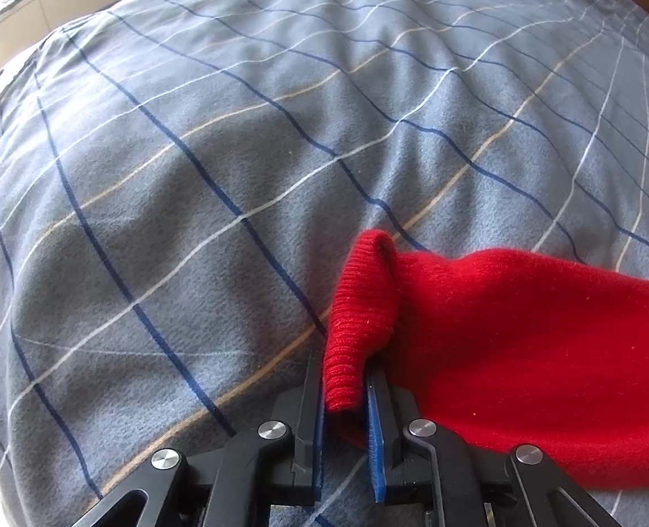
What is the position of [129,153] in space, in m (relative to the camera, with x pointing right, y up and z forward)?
(-0.087, 0.049, 0.132)

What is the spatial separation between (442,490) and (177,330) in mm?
89

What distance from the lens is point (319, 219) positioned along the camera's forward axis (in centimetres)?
12.8

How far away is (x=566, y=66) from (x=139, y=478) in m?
0.350

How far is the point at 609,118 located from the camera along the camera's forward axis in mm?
178

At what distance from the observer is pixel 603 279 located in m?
0.104

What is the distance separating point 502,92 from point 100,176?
219 mm

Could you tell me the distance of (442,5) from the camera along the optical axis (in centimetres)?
25.0

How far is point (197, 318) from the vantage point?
10.6 centimetres

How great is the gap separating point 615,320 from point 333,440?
0.377 ft

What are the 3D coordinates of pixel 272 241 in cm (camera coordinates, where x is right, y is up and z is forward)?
(-1.8, 0.8, 12.1)

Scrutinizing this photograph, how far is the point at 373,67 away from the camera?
183mm

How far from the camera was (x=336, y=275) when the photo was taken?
118 mm

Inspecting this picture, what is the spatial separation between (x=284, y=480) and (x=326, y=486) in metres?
0.030

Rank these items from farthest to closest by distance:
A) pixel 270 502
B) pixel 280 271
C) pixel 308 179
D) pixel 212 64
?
pixel 212 64 → pixel 308 179 → pixel 280 271 → pixel 270 502

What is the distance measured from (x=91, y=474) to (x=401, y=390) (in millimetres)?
102

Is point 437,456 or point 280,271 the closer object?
point 437,456

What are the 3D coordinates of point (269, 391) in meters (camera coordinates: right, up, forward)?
(-0.017, -0.038, 0.098)

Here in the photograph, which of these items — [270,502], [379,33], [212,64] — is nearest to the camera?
[270,502]

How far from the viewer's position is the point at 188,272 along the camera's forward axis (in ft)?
0.374

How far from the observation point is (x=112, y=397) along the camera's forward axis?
3.60 inches

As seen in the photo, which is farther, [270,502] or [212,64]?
[212,64]
